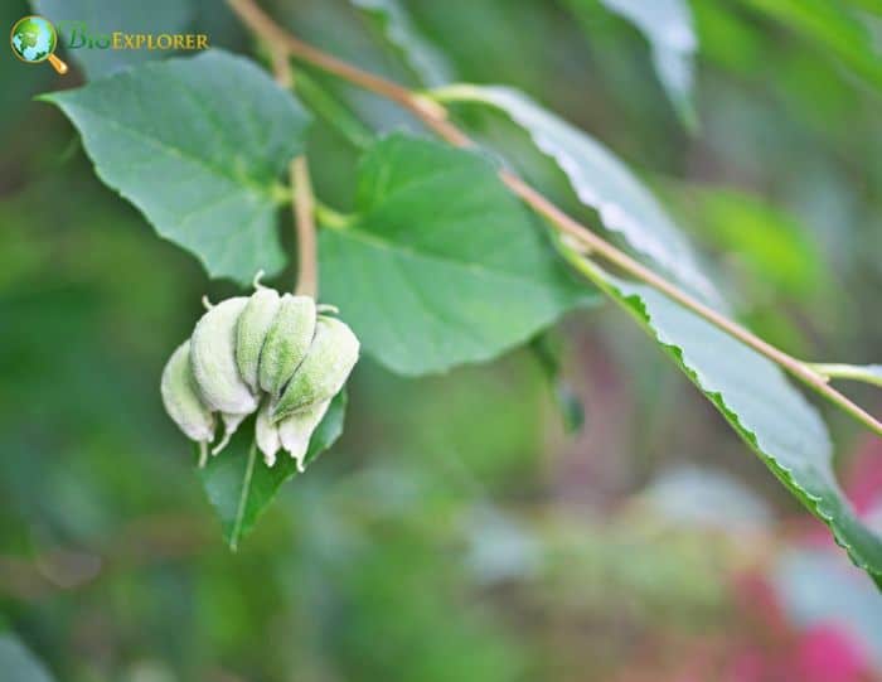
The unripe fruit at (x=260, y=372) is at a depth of 35 centimetres.
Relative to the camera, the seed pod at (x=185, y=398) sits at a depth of 36 centimetres.
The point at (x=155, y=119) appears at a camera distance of 39 centimetres.
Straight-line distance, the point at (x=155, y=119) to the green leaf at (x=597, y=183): 11 centimetres.
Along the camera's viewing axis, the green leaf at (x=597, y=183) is 42 centimetres out.
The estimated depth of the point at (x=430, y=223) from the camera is 41 centimetres.
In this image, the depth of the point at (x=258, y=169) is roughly 41 centimetres.
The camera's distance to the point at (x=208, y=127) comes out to 40 centimetres.
